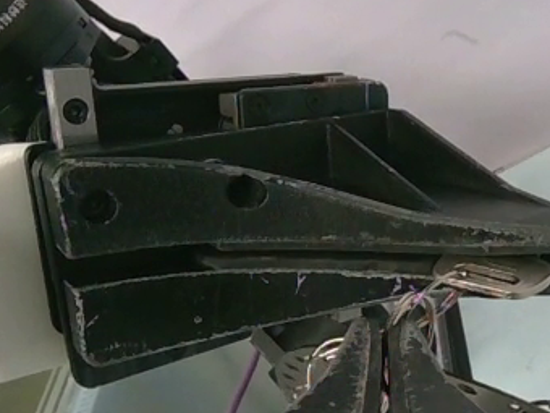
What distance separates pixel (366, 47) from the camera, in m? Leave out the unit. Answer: 0.697
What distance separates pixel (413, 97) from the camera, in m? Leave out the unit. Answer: 0.723
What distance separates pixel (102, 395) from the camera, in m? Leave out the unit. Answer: 0.896
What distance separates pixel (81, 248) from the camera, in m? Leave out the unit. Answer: 0.163
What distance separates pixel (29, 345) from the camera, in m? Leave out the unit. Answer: 0.189
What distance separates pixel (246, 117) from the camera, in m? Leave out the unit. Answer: 0.190
